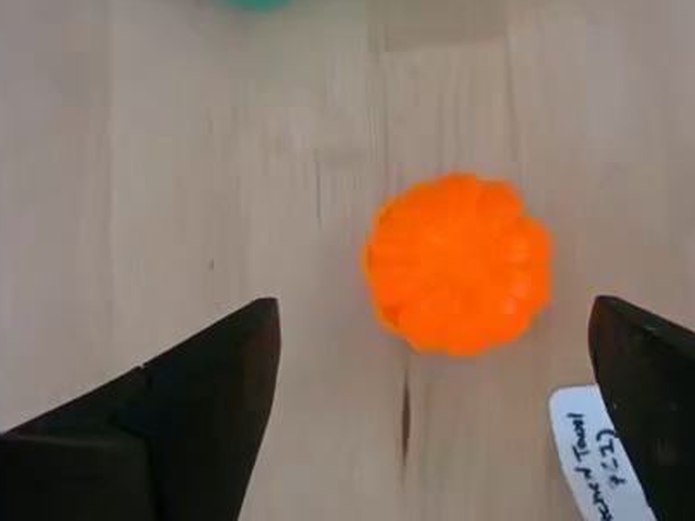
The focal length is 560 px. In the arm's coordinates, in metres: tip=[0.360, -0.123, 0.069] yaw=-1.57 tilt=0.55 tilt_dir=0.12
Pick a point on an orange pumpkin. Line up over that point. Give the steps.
Orange pumpkin: at (456, 257)
Where the gripper would land: (420, 330)
Error right in the image ≈ 0.010 m
Error up in the image ≈ 0.019 m
Image right, in the arm's axes = (cos(yaw), sin(yaw)) = (cos(-1.57), sin(-1.57)) = (0.001, -1.000)
Image up, in the arm's axes = (-sin(yaw), cos(yaw)) = (1.000, 0.001)
Move = error right * image right + error up * image up = 0.010 * (0.001, -1.000) + 0.019 * (1.000, 0.001) = (0.019, -0.010) m
Goal = tip + move = (0.360, -0.123) + (0.019, -0.010) = (0.379, -0.133) m
Length of the move = sqrt(0.019^2 + (-0.010)^2) = 0.021 m
Lined up before moving (within 0.02 m)? 0.021 >= 0.02, so no
